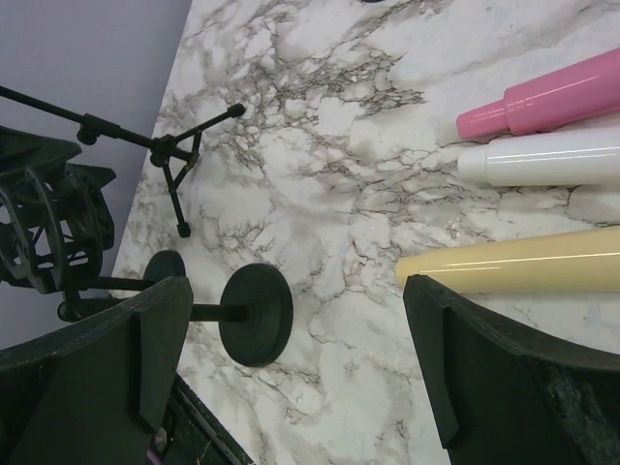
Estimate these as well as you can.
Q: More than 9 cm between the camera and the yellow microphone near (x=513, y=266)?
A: Yes
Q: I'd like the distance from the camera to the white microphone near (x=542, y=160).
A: 22.4 cm
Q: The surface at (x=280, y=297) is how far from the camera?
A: 37.9 cm
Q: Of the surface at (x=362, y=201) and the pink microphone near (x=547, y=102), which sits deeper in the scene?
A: The surface at (x=362, y=201)
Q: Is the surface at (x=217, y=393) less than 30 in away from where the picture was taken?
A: Yes
